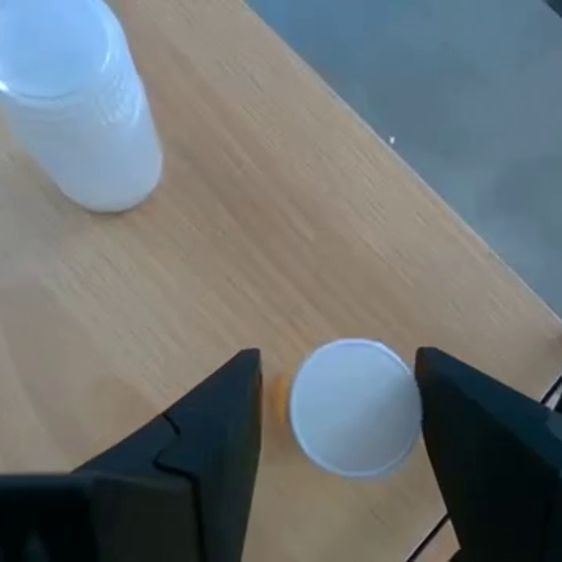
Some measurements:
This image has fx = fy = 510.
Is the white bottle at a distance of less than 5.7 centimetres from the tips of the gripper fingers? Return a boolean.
false
